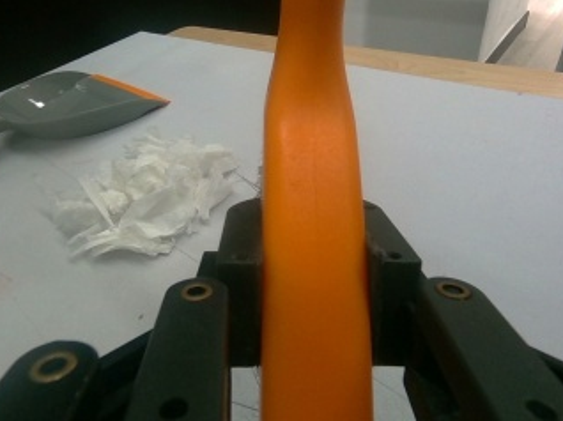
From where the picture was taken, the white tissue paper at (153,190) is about 0.273 meters away.
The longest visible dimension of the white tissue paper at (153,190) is 0.134 meters.
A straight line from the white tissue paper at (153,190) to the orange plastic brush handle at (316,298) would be 0.219 meters long.
